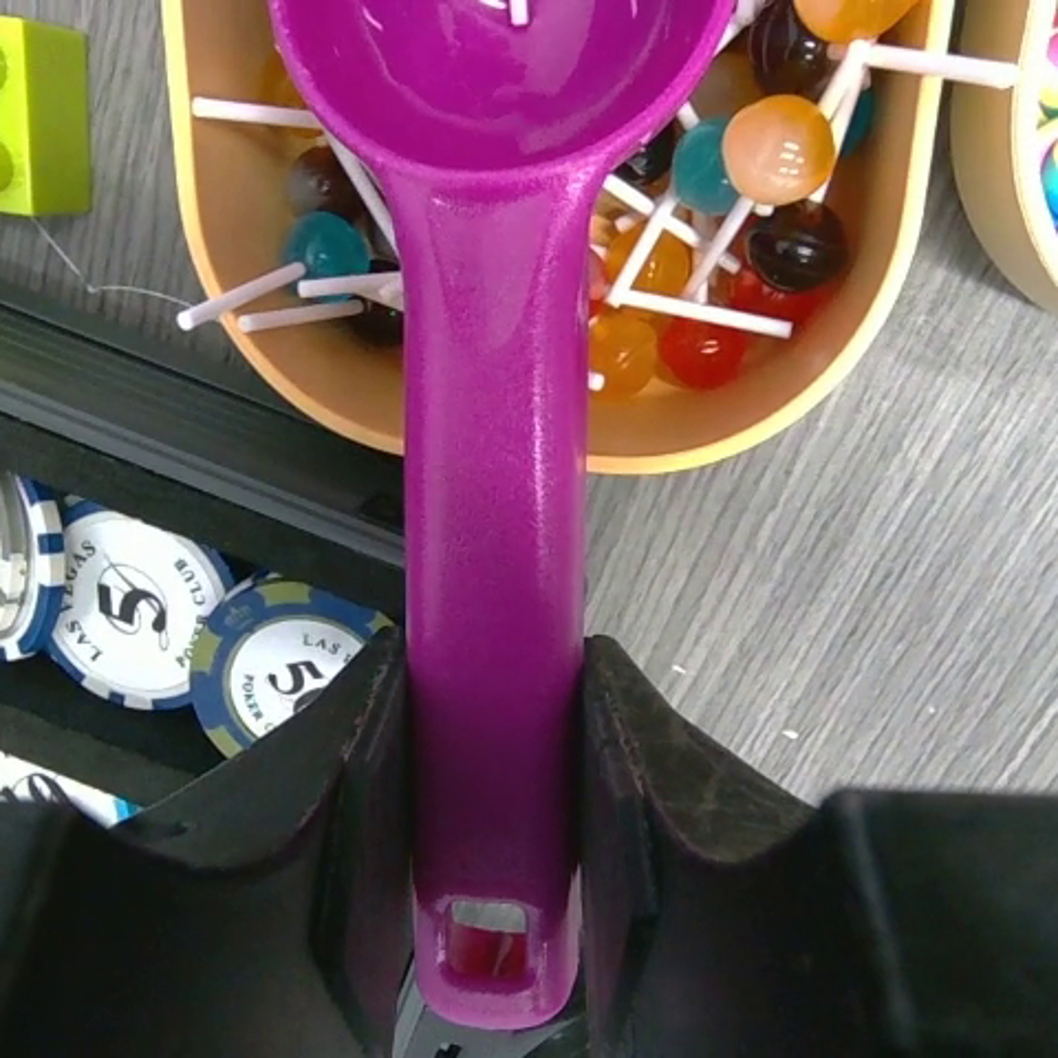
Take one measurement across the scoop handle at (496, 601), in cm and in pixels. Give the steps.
True size: about 2.1 cm
Endpoints: (406, 601), (583, 601)
Size in pixels = 583 - 406 = 177 px
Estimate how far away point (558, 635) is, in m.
0.12
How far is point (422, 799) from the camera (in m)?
0.12
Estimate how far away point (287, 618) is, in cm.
15.5
